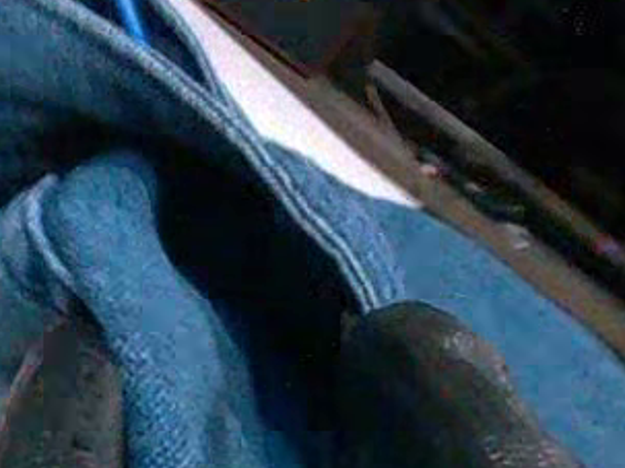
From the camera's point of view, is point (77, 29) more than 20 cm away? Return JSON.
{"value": false}
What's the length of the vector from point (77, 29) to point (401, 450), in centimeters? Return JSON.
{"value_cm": 6.5}
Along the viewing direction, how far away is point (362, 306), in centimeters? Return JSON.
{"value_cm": 10.2}
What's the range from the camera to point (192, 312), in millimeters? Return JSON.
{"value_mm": 98}
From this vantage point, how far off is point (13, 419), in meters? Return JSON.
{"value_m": 0.071}
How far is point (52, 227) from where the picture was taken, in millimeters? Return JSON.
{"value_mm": 99}
